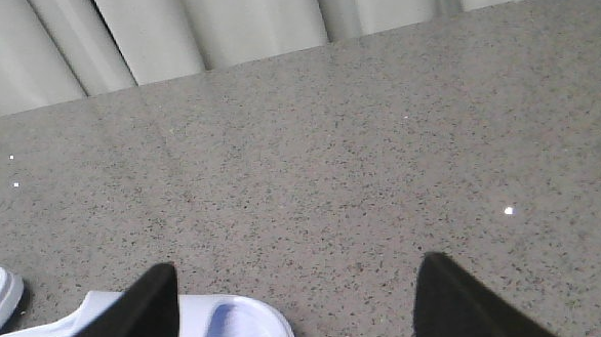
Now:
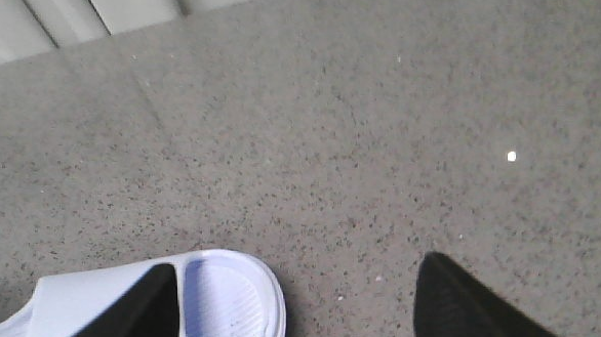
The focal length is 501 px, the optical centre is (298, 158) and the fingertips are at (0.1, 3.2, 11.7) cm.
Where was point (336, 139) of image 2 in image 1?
[347, 189]
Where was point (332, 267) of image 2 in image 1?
[340, 308]
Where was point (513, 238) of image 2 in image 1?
[508, 286]
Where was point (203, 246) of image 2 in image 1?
[219, 284]
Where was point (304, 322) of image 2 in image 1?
out of view
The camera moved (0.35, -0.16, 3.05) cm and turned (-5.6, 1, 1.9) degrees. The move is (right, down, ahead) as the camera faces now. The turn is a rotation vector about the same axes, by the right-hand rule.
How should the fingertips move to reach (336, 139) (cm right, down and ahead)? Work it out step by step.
In image 1: (347, 189)
Lens distortion: small
With the camera's turn undone = (347, 189) rotated by (5.6, -1, -1.9) degrees = (338, 138)
Shift in x = 338 − 336 = 2 px, too small to triangulate
Estimated depth ≈ 37.8 cm
Right of the camera = (x − centre x) × depth ÷ focal length = (336 − 298) × 37.8 ÷ 501 = 2.9 cm
Down from the camera = (y − centre y) × depth ÷ focal length = (139 − 158) × 37.8 ÷ 501 = -1.4 cm
From the fingertips = (right, down, depth) − fingertips = (2.9, -1.4, 37.8) − (0.1, 3.2, 11.7) = (2.8, -4.6, 26.1) cm
Would closing now pinch that exact spot? no
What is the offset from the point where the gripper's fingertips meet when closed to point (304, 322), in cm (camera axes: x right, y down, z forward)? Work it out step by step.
In image 1: out of view, so can't triangulate
Estimated depth ≈ 27.9 cm
Right of the camera = (x − centre x) × depth ÷ focal length = (304 − 298) × 27.9 ÷ 501 = 0.3 cm
Down from the camera = (y − centre y) × depth ÷ focal length = (322 − 158) × 27.9 ÷ 501 = 9.1 cm
From the fingertips = (right, down, depth) − fingertips = (0.3, 9.1, 27.9) − (0.1, 3.2, 11.7) = (0.2, 5.9, 16.2) cm
Would closing now pinch that exact spot? no
